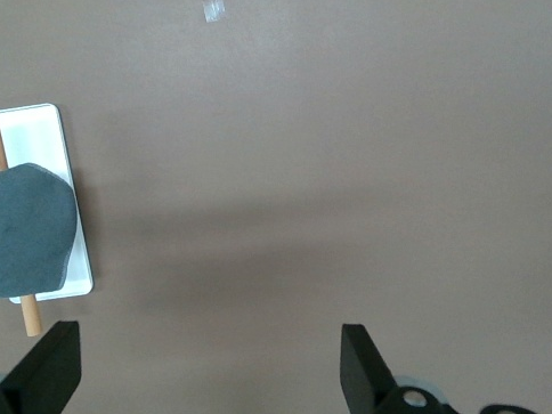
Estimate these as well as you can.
the small white tray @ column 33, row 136 gripper-relative location: Left by 240 mm, up by 64 mm and forward by 373 mm
